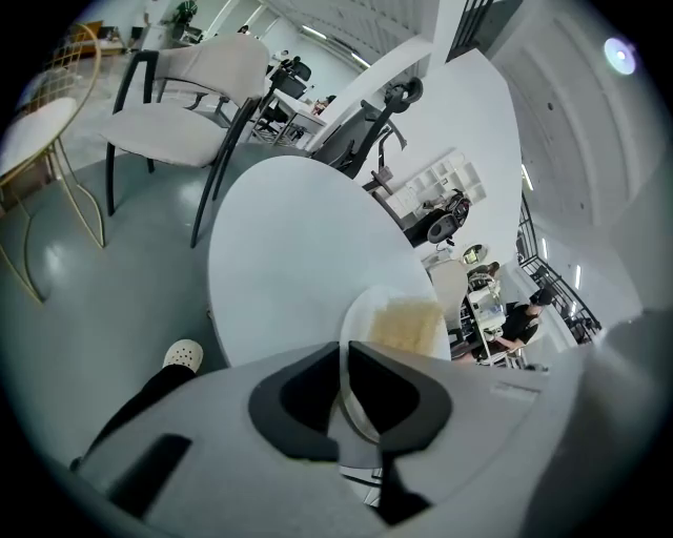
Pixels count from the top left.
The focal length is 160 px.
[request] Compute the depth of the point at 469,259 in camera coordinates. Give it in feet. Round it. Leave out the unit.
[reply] 9
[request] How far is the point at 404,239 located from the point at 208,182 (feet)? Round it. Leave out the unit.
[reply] 2
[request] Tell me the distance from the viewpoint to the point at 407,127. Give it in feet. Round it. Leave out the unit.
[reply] 6
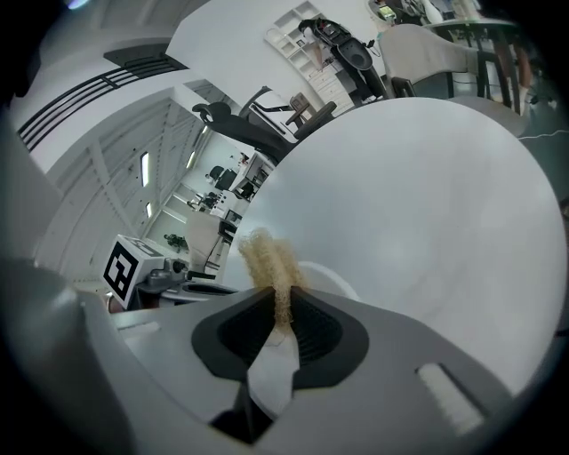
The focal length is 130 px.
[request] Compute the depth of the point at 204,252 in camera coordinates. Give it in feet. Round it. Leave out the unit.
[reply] 3
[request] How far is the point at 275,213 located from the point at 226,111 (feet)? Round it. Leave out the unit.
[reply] 3
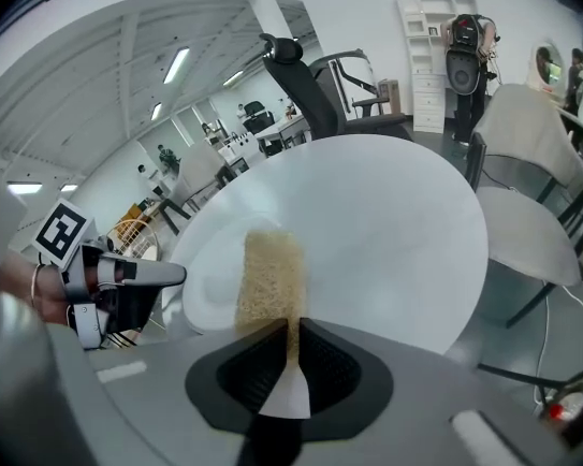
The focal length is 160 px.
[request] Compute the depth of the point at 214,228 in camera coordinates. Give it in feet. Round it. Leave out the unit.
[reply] 1
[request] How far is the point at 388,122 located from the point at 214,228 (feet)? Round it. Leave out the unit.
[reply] 2
